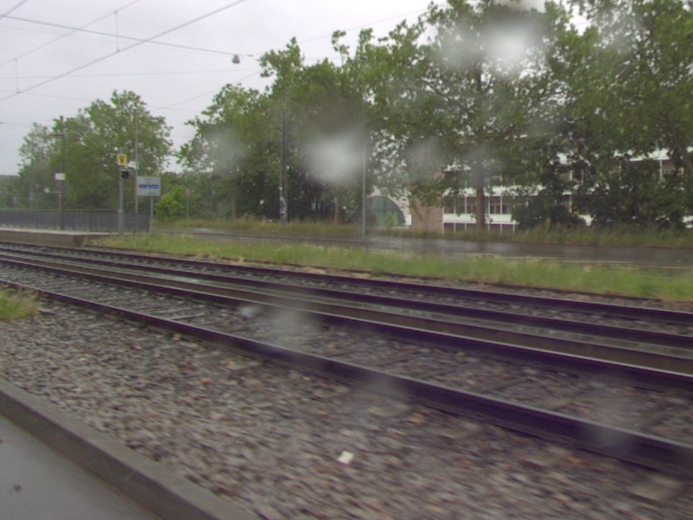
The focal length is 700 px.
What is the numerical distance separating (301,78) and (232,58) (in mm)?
9647

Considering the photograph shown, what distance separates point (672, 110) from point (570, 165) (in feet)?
45.9

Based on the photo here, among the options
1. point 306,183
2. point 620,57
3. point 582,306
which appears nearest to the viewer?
point 582,306

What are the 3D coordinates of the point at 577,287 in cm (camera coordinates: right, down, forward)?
(369, 45, 1083)

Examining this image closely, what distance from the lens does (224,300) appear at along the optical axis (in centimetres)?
1051

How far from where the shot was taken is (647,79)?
2295cm

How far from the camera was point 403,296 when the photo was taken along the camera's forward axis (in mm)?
9665

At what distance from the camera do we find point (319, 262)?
640 inches

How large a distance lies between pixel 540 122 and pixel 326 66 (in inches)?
536

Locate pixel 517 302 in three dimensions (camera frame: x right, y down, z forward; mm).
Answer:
(2478, 610, 9941)

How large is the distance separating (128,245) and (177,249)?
217 inches

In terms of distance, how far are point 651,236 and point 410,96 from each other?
614 inches

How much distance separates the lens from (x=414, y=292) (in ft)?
37.9

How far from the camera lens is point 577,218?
3765cm

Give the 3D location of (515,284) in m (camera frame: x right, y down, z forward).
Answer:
(2.88, 0.42, 11.69)

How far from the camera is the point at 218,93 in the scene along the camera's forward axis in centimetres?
5244

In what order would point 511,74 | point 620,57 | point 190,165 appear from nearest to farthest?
point 620,57 → point 511,74 → point 190,165

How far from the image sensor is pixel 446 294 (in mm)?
11042

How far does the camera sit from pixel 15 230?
38143 millimetres

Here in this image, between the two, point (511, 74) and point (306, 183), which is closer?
point (511, 74)

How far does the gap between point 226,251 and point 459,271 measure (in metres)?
8.82

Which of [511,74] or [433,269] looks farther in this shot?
[511,74]

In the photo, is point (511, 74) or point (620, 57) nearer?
point (620, 57)
